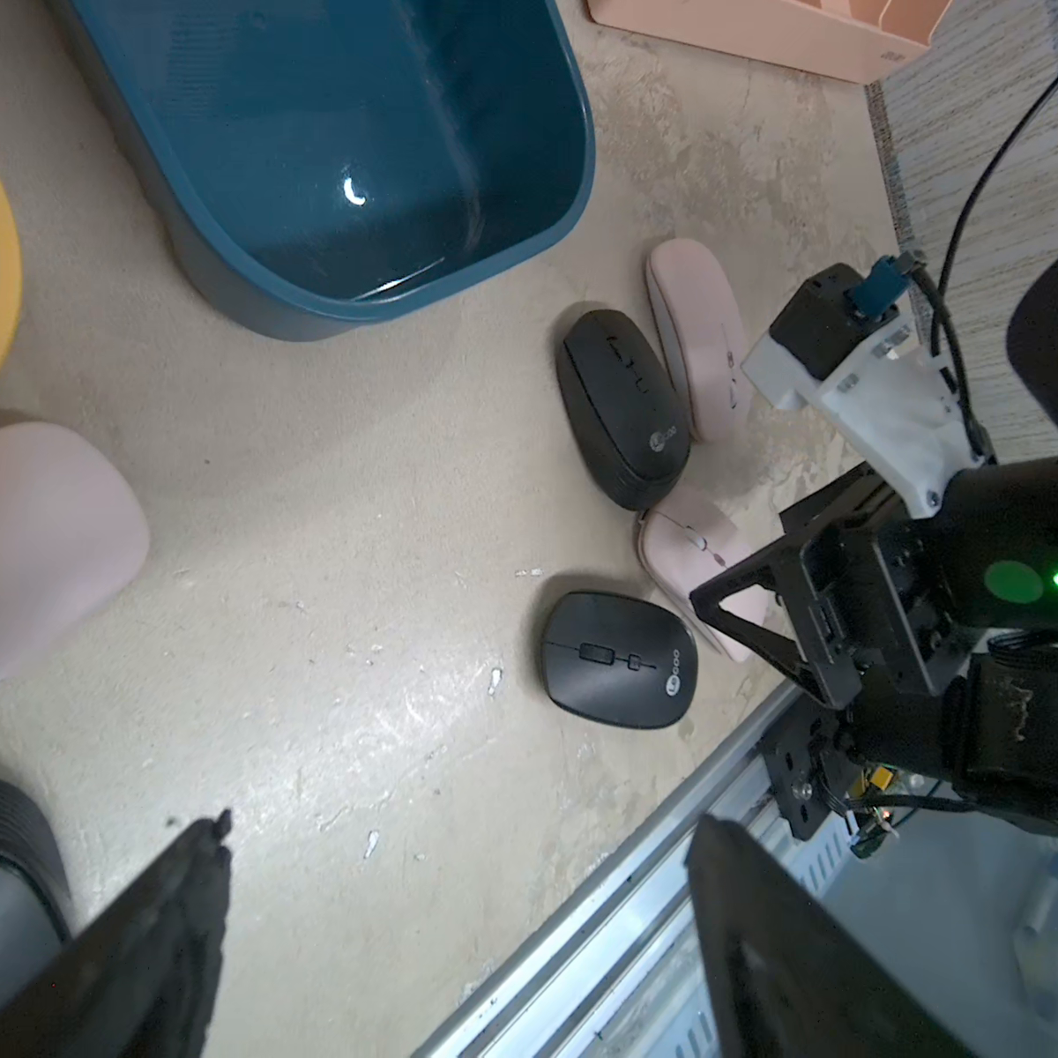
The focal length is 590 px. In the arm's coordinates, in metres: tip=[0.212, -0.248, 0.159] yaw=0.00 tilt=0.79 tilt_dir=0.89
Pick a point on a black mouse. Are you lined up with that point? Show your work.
Black mouse: at (620, 659)
Going straight down, the gripper lands at: (266, 705)
Offset right in the picture ≈ 0.156 m
Offset up in the picture ≈ 0.007 m
Picture right, in the arm's axes = (cos(yaw), sin(yaw)) = (cos(0.00), sin(0.00)) = (1.000, 0.000)
Picture up, in the arm's axes = (-sin(yaw), cos(yaw)) = (0.000, 1.000)
Move = offset right × picture right + offset up × picture up = 0.156 × (1.000, 0.000) + 0.007 × (0.000, 1.000) = (0.156, 0.007) m
New position = tip + move = (0.212, -0.248) + (0.156, 0.007) = (0.368, -0.241) m
Length of the move = √(0.156² + 0.007²) = 0.156 m
Lined up (within 0.02 m)? 0.156 ≥ 0.02, so no
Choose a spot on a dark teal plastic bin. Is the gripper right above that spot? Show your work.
Dark teal plastic bin: at (361, 145)
Going straight down, the gripper lands at: (266, 705)
Offset right in the picture ≈ 0.029 m
Offset up in the picture ≈ 0.209 m
Picture right, in the arm's axes = (cos(yaw), sin(yaw)) = (cos(0.00), sin(0.00)) = (1.000, 0.000)
Picture up, in the arm's axes = (-sin(yaw), cos(yaw)) = (0.000, 1.000)
Move = offset right × picture right + offset up × picture up = 0.029 × (1.000, 0.000) + 0.209 × (0.000, 1.000) = (0.029, 0.209) m
New position = tip + move = (0.212, -0.248) + (0.029, 0.209) = (0.241, -0.039) m
Length of the move = √(0.029² + 0.209²) = 0.211 m
Lined up (within 0.02 m)? 0.211 ≥ 0.02, so no
